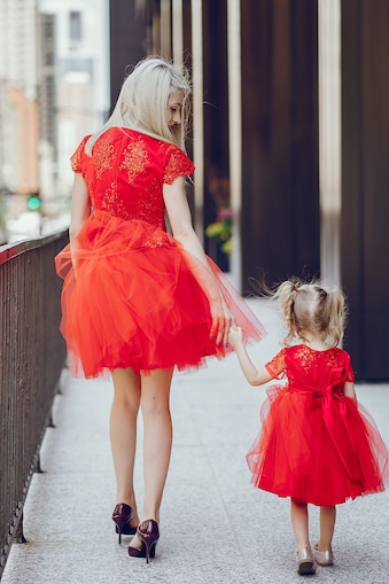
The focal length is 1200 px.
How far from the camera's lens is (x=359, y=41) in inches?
391

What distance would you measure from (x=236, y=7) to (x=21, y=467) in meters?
13.7

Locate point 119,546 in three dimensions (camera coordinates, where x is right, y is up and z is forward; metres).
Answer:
(-0.34, -1.16, 5.46)

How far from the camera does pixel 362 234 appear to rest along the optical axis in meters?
9.99

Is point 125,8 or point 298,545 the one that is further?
point 125,8

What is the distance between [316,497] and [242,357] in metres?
0.64

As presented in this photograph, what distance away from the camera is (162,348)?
16.8ft

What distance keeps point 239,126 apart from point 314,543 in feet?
43.7

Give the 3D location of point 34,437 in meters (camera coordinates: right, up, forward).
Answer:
(-0.88, -0.80, 6.63)

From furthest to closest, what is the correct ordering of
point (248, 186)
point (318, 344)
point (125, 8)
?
point (125, 8) → point (248, 186) → point (318, 344)

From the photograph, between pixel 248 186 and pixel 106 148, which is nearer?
pixel 106 148

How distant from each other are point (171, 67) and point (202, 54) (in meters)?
17.6

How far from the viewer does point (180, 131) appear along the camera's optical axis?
528 centimetres

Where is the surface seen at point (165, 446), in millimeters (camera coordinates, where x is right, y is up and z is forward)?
(-127, -684, 5300)

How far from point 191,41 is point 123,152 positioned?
70.1ft

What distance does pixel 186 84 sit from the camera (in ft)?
17.0

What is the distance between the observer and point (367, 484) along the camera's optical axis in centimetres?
494

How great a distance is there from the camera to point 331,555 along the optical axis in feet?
16.7

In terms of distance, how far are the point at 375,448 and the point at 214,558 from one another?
0.88 metres

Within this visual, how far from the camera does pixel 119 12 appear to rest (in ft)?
195

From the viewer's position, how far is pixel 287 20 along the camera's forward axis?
1842 cm

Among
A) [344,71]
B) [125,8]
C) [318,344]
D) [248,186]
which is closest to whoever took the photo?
[318,344]

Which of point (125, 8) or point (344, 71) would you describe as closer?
point (344, 71)
